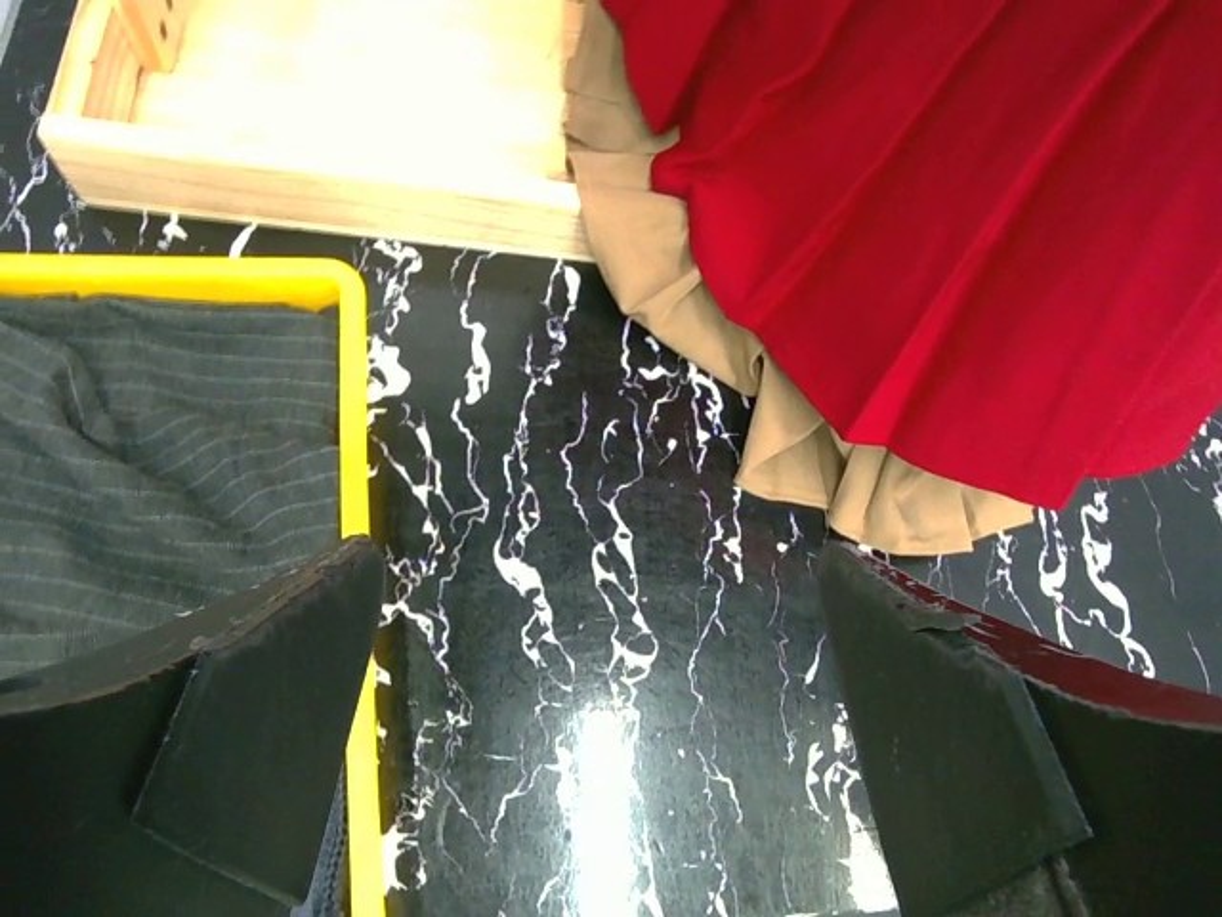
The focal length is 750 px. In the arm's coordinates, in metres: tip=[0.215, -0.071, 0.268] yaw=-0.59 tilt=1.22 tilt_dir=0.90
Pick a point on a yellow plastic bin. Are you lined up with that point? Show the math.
Yellow plastic bin: pixel (312, 285)
Going straight down, the gripper lands at: (502, 668)
Offset right in the picture ≈ -0.112 m
Offset up in the picture ≈ 0.179 m
Picture right, in the arm's axes = (cos(yaw), sin(yaw)) = (cos(-0.59), sin(-0.59)) = (0.831, -0.556)
Picture up, in the arm's axes = (-sin(yaw), cos(yaw)) = (0.556, 0.831)
Move = offset right · picture right + offset up · picture up = -0.112 · (0.831, -0.556) + 0.179 · (0.556, 0.831) = (0.006, 0.211) m
Target = tip + move = (0.215, -0.071) + (0.006, 0.211) = (0.221, 0.140) m
Distance to move = √(0.006² + 0.211²) = 0.211 m
Lined up (within 0.02 m)? 0.211 ≥ 0.02, so no
